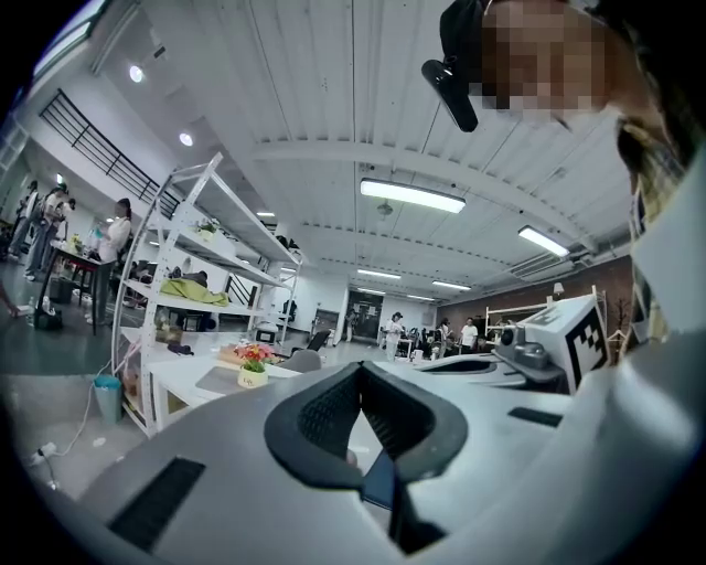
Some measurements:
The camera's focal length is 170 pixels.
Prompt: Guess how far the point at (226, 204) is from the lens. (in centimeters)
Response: 113.8 cm

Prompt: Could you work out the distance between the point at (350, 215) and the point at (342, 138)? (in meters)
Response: 1.460 m

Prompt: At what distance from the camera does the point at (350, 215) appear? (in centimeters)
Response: 288.1 cm

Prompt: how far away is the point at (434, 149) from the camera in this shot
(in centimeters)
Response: 136.6 cm

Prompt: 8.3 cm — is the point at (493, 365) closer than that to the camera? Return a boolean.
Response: False

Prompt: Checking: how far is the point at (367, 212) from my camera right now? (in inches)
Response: 105.8 in

